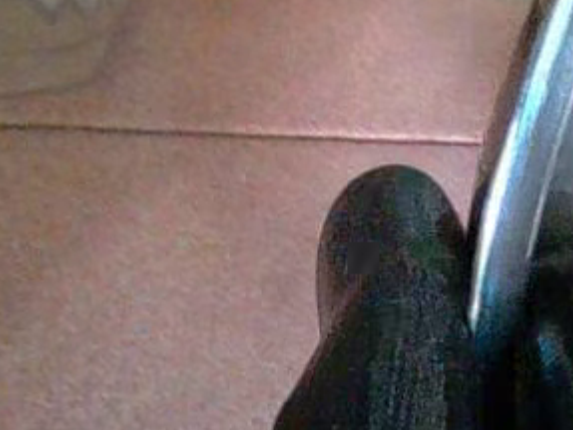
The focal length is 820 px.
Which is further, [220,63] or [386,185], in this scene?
[220,63]

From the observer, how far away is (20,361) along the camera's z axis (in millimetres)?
156

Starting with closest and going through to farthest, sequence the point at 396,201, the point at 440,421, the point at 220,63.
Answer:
the point at 440,421 → the point at 396,201 → the point at 220,63

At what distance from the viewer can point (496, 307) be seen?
68 mm

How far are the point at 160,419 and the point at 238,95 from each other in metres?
0.089

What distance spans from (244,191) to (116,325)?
43mm

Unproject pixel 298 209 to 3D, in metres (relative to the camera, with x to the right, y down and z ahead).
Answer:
(0.003, -0.001, 0.186)

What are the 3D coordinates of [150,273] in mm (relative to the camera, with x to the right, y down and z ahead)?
(-27, 12, 170)

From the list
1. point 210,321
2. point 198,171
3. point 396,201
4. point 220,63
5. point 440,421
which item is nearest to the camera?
point 440,421

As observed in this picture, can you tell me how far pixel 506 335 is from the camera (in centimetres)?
7.0

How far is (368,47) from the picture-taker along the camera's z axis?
0.754 ft

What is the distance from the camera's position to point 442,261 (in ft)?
0.234

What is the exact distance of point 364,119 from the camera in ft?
0.686

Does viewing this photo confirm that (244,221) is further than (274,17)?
No

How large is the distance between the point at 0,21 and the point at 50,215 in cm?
4.9

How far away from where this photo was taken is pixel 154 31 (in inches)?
8.65

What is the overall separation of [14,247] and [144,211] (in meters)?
0.026

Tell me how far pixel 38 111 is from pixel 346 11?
9.4cm

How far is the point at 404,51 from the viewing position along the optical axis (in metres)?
0.231

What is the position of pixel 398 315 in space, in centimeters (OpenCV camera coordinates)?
(0.9, 0.8, 6.5)

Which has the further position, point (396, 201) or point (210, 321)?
point (210, 321)

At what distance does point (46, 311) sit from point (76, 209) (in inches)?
1.01

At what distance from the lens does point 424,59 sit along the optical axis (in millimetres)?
230
